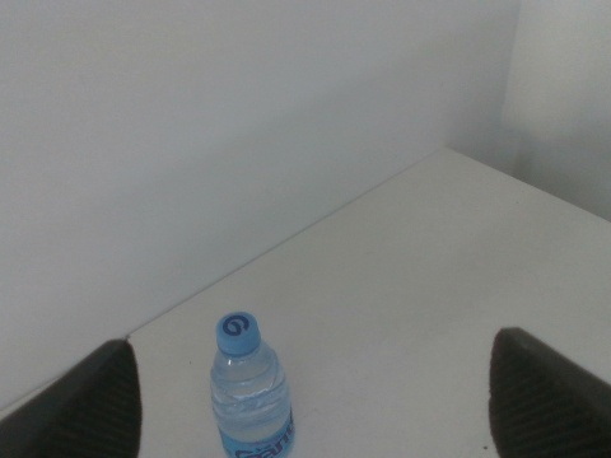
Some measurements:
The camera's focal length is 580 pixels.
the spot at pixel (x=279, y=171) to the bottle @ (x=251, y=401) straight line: 317 millimetres
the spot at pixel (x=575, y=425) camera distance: 87 millimetres
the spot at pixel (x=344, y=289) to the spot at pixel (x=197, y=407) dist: 222 millimetres
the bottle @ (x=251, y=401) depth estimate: 431 millimetres
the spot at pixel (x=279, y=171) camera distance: 678 millimetres
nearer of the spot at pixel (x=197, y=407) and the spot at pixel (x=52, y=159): The spot at pixel (x=52, y=159)
